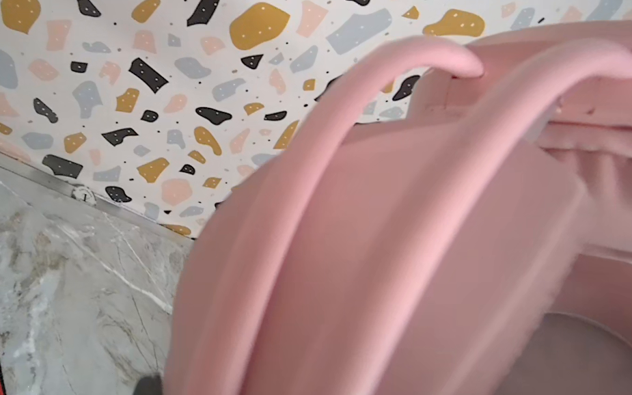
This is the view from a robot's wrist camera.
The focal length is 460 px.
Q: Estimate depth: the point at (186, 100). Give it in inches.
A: Roughly 21.8 inches.
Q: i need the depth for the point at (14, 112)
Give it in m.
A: Estimated at 0.479 metres.
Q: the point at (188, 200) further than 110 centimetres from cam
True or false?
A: False
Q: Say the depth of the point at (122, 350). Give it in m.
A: Depth: 0.544 metres.
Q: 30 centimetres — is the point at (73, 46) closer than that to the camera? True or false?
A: False
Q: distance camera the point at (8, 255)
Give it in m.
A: Roughly 0.455 metres from the viewpoint.
